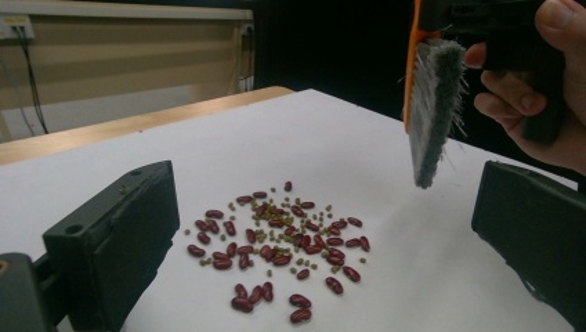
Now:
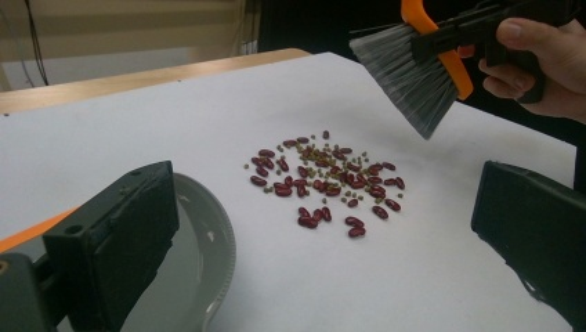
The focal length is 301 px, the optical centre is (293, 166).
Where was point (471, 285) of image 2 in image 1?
out of view
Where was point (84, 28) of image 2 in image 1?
[83, 73]
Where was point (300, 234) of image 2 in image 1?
[231, 322]
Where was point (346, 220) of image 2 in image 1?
[290, 299]
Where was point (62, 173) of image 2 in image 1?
out of view
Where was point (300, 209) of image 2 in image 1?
[237, 287]
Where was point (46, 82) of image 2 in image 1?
[45, 129]
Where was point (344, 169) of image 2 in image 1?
[302, 229]
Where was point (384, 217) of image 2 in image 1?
[339, 292]
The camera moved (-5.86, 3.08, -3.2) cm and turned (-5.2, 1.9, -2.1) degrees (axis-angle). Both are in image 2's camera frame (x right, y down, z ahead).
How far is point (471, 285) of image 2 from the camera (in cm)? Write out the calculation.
Match in image 1: out of view, so can't triangulate
Depth by eye: about 22.8 cm
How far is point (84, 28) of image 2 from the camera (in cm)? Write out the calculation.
Match in image 1: (83, 73)
Lens distortion: small
Corrected for the turn = (83, 73) rotated by (5.2, -1.9, 2.1) degrees = (64, 31)
Parallax in x = 64 - 84 = -20 px
Pixels from centre = 64 - 293 = -229 px
Depth = (focal length * move right - pixels from centre * move ahead) / parallax = (301 * (-5.86) - (-229) * (-3.2)) / (-20) = (-1763.86 - 732.8) / (-20) = -2496.66 / (-20) = 124.8 cm
